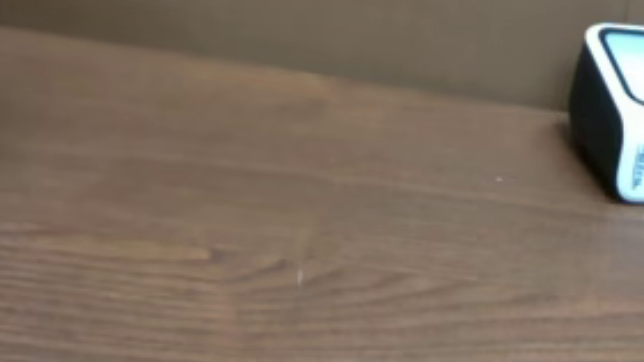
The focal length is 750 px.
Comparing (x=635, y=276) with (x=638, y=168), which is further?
(x=638, y=168)

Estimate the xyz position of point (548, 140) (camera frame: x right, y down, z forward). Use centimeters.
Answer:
(17.4, -3.1, 55.4)

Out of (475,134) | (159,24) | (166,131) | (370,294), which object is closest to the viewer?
(370,294)

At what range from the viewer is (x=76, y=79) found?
1.889ft

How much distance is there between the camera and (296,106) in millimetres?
568

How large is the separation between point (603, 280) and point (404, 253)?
11.6cm

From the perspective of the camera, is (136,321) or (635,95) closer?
(136,321)

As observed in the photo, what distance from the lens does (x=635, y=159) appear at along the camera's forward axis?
0.464 metres

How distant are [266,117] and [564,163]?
21.7cm

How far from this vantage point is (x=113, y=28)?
658mm

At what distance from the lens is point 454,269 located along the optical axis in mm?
407

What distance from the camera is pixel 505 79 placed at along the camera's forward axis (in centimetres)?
61.3

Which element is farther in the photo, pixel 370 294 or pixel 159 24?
pixel 159 24

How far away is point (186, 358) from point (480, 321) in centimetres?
14.0

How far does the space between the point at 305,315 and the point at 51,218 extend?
149 millimetres

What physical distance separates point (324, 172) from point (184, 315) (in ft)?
0.502

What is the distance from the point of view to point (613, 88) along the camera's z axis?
0.479m

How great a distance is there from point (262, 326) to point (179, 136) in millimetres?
192

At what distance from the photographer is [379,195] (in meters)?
0.470

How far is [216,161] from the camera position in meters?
0.491

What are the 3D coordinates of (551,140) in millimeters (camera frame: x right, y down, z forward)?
(176, -31, 554)

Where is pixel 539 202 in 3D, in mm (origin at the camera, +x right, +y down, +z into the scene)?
(143, 14, 475)

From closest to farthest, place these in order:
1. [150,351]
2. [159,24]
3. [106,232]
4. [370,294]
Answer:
[150,351], [370,294], [106,232], [159,24]
